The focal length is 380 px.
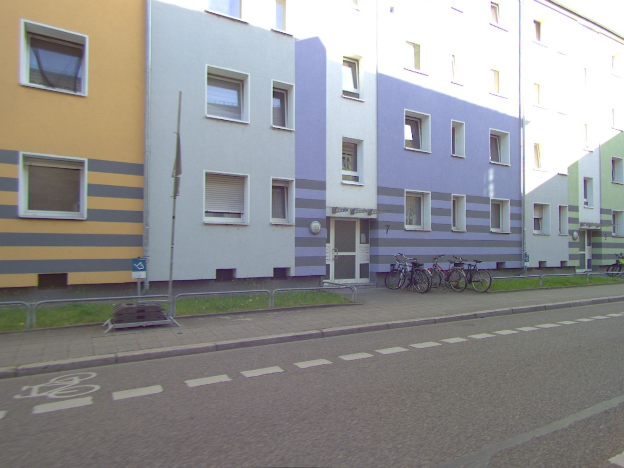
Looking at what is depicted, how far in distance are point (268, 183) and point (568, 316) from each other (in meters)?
7.86

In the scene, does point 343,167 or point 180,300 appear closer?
point 180,300

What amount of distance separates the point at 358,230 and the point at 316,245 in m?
2.07

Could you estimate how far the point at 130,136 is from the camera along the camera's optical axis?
30.2ft

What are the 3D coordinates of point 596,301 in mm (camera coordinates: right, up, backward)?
(7934, -1807, -11044)

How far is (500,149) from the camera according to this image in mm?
16841

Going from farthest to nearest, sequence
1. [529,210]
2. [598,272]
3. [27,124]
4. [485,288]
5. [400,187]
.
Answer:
1. [598,272]
2. [529,210]
3. [400,187]
4. [485,288]
5. [27,124]

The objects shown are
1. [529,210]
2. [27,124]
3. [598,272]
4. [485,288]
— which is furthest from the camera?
[598,272]

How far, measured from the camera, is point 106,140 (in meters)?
8.92

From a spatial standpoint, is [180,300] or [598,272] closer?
[180,300]

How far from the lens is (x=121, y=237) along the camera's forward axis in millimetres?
9074

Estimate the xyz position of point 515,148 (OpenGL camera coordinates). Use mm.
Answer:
(8784, 3556, -17008)

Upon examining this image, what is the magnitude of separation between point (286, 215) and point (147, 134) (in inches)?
174

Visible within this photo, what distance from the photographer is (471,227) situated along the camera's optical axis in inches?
609

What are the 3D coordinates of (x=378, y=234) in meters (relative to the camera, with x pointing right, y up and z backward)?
(2.25, -0.04, -13.09)

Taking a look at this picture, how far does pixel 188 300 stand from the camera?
8.66 metres

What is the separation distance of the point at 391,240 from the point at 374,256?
0.81 meters

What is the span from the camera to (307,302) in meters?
8.84

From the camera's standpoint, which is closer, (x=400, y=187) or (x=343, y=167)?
(x=343, y=167)

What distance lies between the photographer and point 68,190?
346 inches

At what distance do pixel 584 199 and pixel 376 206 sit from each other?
45.6 feet

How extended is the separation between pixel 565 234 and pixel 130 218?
19.1 m

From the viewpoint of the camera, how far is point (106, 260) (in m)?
8.90
